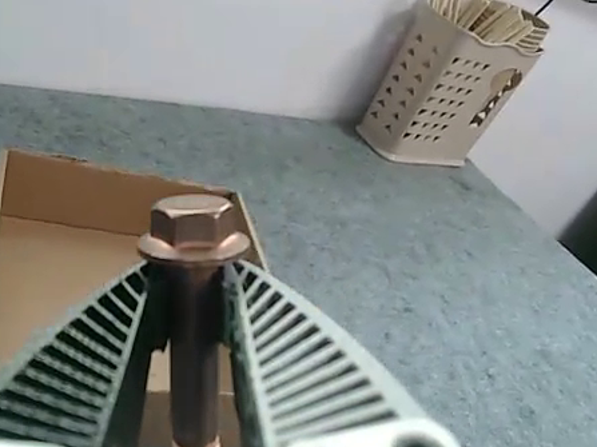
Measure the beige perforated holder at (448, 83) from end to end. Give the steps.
Real size ≈ 15.5 cm
Edge pixels: (413, 161), (476, 36)
Size in pixels = sqrt((476 - 413)^2 + (161 - 36)^2) = 140 px
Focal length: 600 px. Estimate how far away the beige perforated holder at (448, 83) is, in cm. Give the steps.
Distance from the camera = focal length * real size / size in pixels = 600 * 15.5 / 140 = 66.4 cm
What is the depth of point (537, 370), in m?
0.462
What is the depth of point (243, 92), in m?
0.619
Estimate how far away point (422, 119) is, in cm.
67.1
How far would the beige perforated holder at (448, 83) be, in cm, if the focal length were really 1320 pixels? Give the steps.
Distance from the camera = focal length * real size / size in pixels = 1320 * 15.5 / 140 = 146.1 cm
